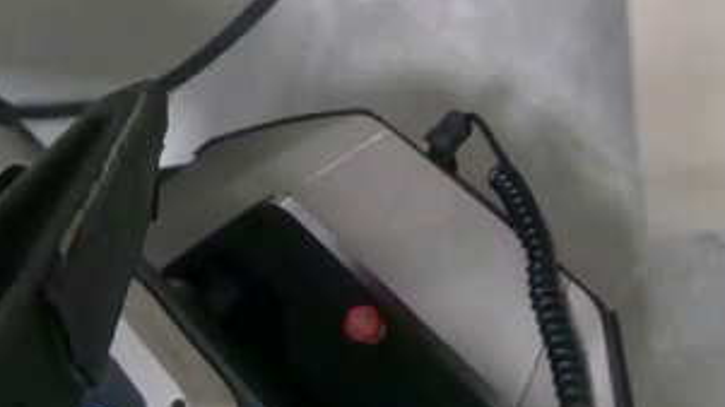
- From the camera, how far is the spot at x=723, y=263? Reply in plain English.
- The photo places the spot at x=723, y=263 at a depth of 0.712 m.
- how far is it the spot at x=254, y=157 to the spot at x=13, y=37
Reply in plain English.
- Taking depth into account, the spot at x=254, y=157 and the spot at x=13, y=37 are 0.327 m apart.
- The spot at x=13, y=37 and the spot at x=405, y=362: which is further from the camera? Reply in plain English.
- Of the two, the spot at x=13, y=37 and the spot at x=405, y=362, the farther is the spot at x=13, y=37.
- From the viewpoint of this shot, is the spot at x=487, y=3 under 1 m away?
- yes
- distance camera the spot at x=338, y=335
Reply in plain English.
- The estimated depth of the spot at x=338, y=335 from the camera is 0.591 m.
